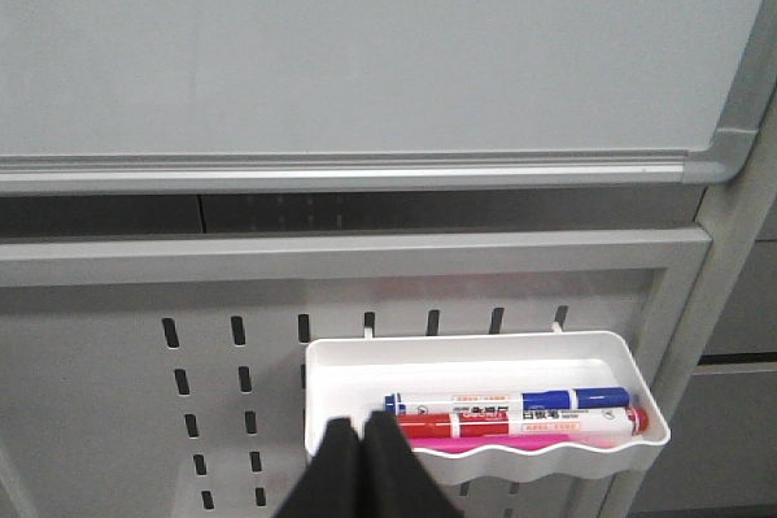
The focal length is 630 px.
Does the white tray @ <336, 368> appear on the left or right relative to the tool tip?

Left

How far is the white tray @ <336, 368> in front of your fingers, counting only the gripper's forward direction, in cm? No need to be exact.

25 centimeters

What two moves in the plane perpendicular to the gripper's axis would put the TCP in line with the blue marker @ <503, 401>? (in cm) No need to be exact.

Right by 8 centimeters, then down by 12 centimeters

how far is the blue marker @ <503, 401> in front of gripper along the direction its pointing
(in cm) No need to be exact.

22 centimeters

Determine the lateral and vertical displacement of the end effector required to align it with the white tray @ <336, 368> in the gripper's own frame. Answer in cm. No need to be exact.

Left by 2 centimeters, then down by 11 centimeters

